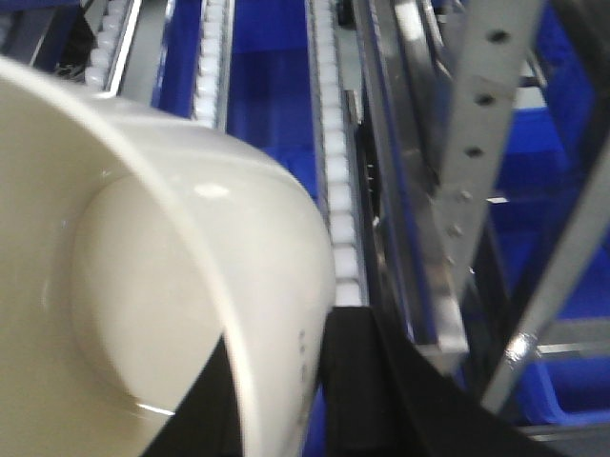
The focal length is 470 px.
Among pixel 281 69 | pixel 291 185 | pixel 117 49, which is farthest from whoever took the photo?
pixel 281 69

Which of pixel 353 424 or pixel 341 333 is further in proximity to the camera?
pixel 341 333

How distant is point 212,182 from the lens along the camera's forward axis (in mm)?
87

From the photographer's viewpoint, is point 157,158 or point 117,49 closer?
point 157,158

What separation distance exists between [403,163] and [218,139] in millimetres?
382

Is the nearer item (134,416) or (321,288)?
(321,288)

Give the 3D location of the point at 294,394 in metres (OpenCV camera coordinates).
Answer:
(-0.002, 0.033, 0.087)

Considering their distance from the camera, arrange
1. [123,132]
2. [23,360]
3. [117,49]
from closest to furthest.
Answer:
[123,132], [23,360], [117,49]

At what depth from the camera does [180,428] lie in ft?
0.227

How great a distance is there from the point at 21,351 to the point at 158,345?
1.67 inches

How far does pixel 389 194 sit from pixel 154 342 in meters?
0.349

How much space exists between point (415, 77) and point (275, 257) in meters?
0.498

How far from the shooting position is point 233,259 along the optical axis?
0.257 ft

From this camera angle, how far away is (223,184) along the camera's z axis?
0.293ft

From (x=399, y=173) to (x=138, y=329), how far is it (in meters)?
0.354

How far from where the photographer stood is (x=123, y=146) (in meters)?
0.072

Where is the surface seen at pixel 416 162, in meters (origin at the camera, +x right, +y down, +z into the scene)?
(0.110, -0.051, 0.470)

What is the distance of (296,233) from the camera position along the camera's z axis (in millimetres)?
105

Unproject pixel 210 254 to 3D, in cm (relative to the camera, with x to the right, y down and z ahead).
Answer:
(-1.5, 0.6, 7.3)

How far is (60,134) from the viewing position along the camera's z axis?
5.28 inches

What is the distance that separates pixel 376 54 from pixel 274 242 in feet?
1.796

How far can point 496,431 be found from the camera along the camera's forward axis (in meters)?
0.066

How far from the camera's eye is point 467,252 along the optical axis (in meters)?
0.491
